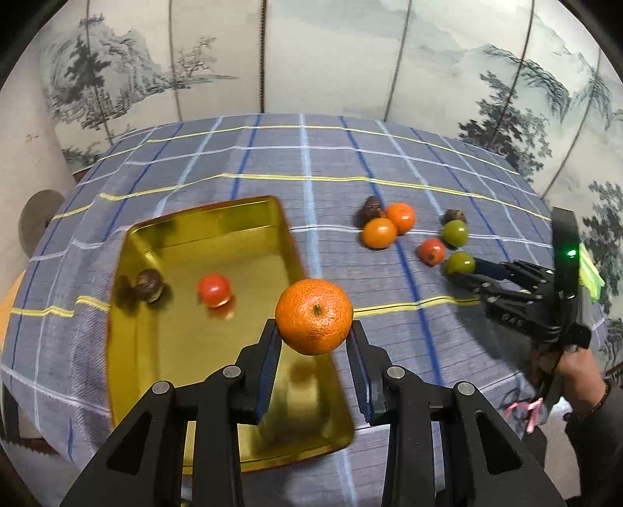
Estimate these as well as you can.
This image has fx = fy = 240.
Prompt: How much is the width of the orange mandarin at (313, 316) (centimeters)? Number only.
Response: 3.5

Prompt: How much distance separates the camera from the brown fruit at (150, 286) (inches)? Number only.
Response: 7.7

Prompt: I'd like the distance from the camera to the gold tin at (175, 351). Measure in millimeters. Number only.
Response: 184

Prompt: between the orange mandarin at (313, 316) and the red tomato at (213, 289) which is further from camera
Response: red tomato

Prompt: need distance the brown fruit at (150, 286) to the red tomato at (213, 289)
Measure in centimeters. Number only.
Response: 7.3

